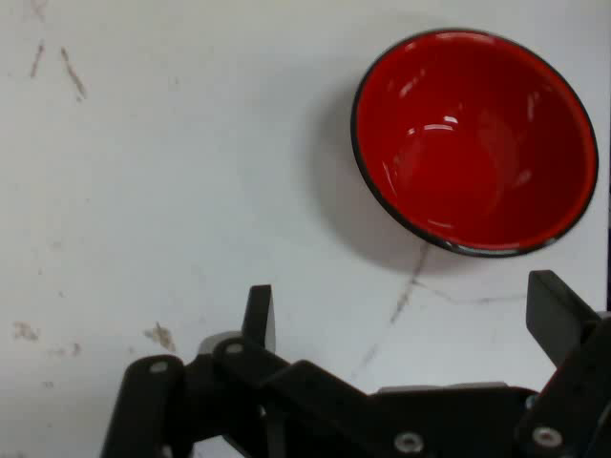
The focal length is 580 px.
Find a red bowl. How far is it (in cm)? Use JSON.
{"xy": [476, 142], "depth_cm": 41.1}
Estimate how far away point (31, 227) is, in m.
0.369
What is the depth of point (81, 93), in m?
0.406
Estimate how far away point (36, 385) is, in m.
0.337
